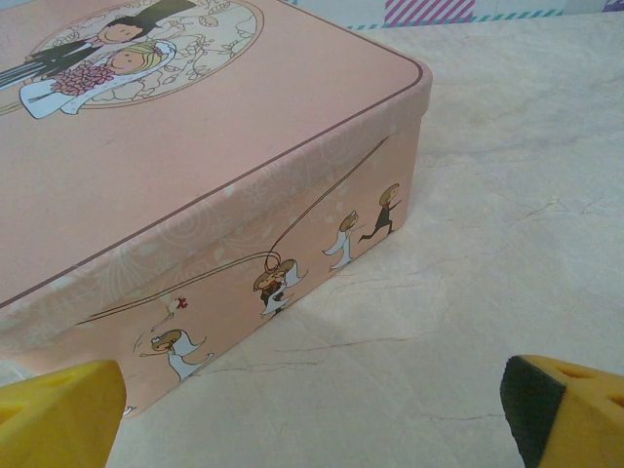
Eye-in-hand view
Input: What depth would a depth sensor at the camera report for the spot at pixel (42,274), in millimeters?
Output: Roughly 101 mm.
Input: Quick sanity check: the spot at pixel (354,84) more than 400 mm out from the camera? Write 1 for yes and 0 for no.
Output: 0
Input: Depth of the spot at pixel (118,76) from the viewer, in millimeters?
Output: Roughly 168 mm.
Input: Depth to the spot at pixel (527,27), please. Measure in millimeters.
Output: Roughly 344 mm.
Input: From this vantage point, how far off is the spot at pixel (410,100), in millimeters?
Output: Roughly 144 mm.
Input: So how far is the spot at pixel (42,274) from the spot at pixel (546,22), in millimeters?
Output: Roughly 433 mm.
